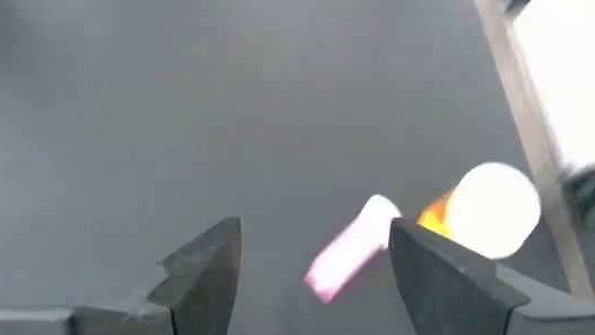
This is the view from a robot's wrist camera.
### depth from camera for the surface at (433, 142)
29.4 centimetres.

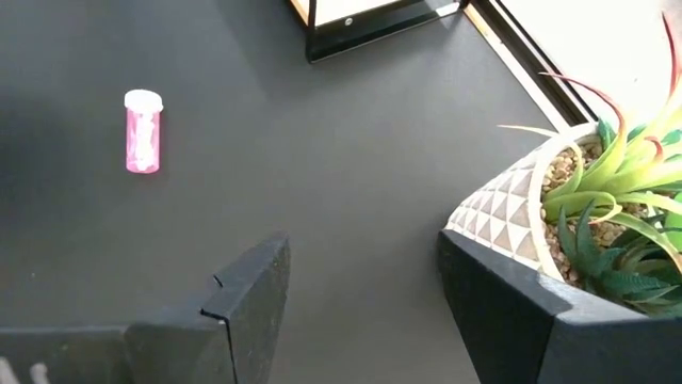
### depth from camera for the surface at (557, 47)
37.1 centimetres.

